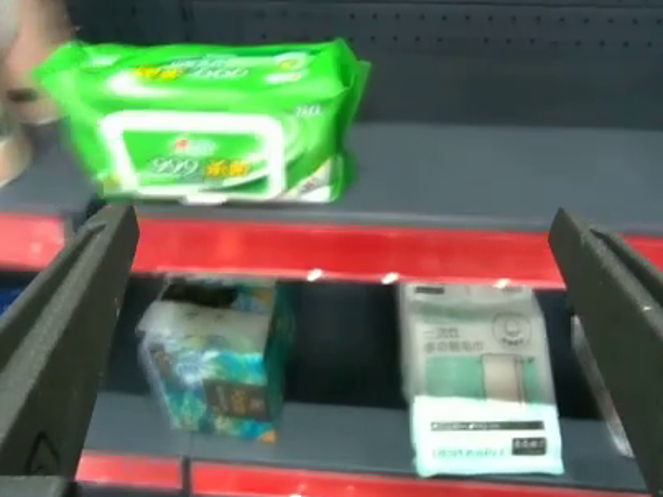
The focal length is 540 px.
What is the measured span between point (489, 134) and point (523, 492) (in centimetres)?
44.7

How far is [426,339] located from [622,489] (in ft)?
0.957

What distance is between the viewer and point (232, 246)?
15.45 inches

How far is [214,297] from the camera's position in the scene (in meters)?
0.621

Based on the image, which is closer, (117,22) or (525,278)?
(525,278)

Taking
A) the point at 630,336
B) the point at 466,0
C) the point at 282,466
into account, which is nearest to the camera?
the point at 630,336

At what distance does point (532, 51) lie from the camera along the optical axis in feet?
1.936

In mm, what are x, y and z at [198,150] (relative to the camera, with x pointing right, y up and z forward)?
(-90, 65, 353)

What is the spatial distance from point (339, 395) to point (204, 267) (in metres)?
0.420

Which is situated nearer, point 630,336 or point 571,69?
point 630,336

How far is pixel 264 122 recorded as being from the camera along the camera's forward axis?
1.105ft

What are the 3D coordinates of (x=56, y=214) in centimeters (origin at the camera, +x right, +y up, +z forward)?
(-21.1, 2.6, 39.9)

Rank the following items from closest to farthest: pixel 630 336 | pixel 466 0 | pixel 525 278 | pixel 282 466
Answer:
pixel 630 336, pixel 525 278, pixel 466 0, pixel 282 466

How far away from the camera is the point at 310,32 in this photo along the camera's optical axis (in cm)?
59.5

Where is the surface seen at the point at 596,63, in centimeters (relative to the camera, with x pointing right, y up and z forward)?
(27.9, 19.6, 57.9)

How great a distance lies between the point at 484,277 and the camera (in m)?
0.390

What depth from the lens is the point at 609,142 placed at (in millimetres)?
466

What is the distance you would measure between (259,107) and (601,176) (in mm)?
276

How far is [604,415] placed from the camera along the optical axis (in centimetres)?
72.5

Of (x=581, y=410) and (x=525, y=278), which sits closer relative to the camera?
(x=525, y=278)

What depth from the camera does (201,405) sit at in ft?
2.164

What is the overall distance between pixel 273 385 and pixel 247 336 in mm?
106

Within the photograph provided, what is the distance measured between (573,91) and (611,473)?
468mm
